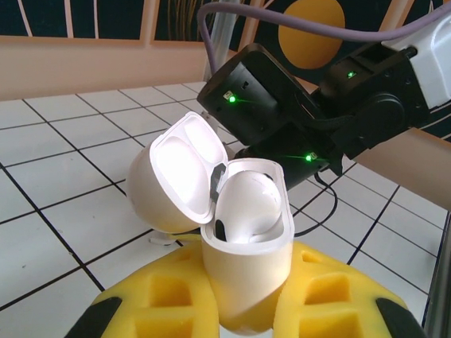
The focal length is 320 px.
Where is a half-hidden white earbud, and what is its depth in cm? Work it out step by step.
Pixel: (246, 212)
Endpoints: (215, 207), (279, 207)
Apparent size = 279 - 215 = 64 px
Physical size ≈ 1.4 cm
Depth = focal length · physical size / apparent size = 320 · 1.4 / 64 = 7.0 cm
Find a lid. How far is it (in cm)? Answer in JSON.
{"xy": [188, 155], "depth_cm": 7.7}
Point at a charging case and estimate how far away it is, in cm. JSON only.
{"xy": [177, 176], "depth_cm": 6.9}
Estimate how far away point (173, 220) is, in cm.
6.5
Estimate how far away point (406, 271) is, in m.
0.43
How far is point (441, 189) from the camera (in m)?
0.69
